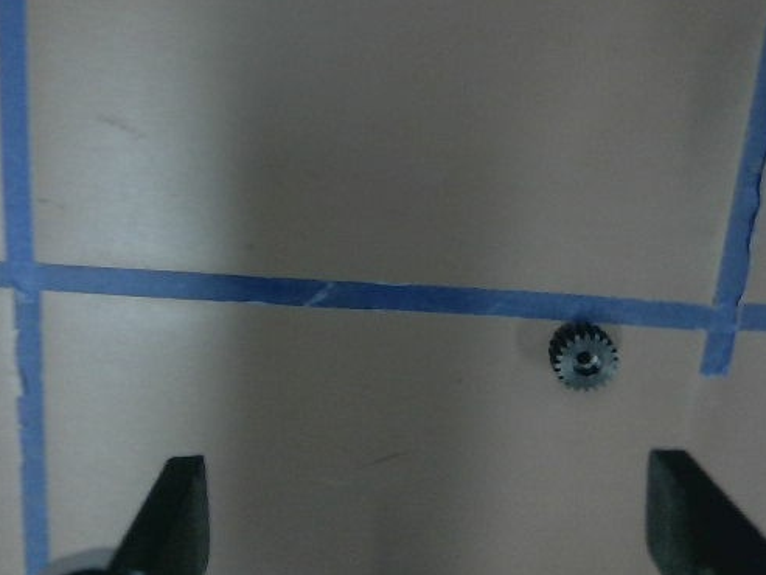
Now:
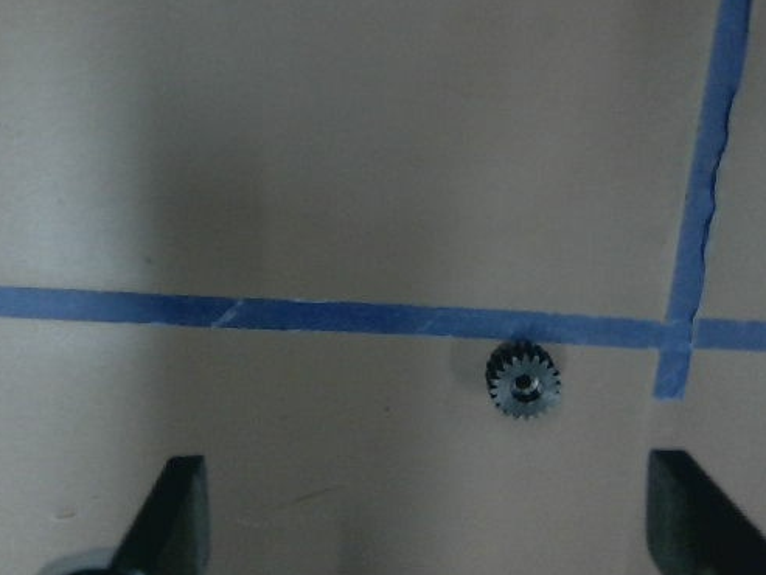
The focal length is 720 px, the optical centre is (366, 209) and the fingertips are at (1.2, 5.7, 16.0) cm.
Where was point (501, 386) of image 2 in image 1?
[564, 362]
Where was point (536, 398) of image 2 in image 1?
[596, 372]
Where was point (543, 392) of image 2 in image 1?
[601, 367]
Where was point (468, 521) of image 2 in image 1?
[531, 484]
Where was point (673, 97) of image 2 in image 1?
[722, 103]
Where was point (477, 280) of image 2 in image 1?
[542, 267]
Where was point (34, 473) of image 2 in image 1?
[143, 435]
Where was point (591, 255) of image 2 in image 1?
[645, 244]
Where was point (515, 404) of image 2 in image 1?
[576, 378]
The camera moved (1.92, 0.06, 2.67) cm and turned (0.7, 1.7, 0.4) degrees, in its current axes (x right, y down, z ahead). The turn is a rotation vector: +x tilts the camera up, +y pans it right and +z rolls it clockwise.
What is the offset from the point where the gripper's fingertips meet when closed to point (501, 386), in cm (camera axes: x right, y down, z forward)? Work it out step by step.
Match in image 1: (564, 362)
Lens distortion: small
Corrected for the turn = (564, 362) rotated by (-0.7, -1.7, -0.4) degrees = (543, 369)
Disparity in x = 543 - 501 = 42 px
Pixels from centre = 543 - 366 = 177 px
Depth = (focal length * move right - pixels from centre * move ahead) / disparity = (720 * 1.92 - 177 * 2.67) / 42 = (1382.4 - 472.59) / 42 = 909.81 / 42 = 21.7 cm
Right of the camera = (x - centre x) * depth / focal length = (501 - 366) * 21.7 / 720 = 4.1 cm
Down from the camera = (y - centre y) * depth / focal length = (386 - 209) * 21.7 / 720 = 5.3 cm
Offset = (right, down, depth) - fingertips = (4.1, 5.3, 21.7) - (1.2, 5.7, 16.0) = (2.9, -0.4, 5.7) cm
Would closing now pinch that exact spot? no
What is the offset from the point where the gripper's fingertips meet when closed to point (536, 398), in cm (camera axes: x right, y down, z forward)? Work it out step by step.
Match in image 1: (596, 372)
Lens distortion: small
Corrected for the turn = (596, 372) rotated by (-0.7, -1.7, -0.4) degrees = (574, 378)
Disparity in x = 574 - 536 = 38 px
Pixels from centre = 574 - 366 = 208 px
Depth = (focal length * move right - pixels from centre * move ahead) / disparity = (720 * 1.92 - 208 * 2.67) / 38 = (1382.4 - 555.36) / 38 = 827.04 / 38 = 21.8 cm
Right of the camera = (x - centre x) * depth / focal length = (536 - 366) * 21.8 / 720 = 5.1 cm
Down from the camera = (y - centre y) * depth / focal length = (398 - 209) * 21.8 / 720 = 5.7 cm
Offset = (right, down, depth) - fingertips = (5.1, 5.7, 21.8) - (1.2, 5.7, 16.0) = (3.9, 0.0, 5.8) cm
Would closing now pinch that exact spot? no
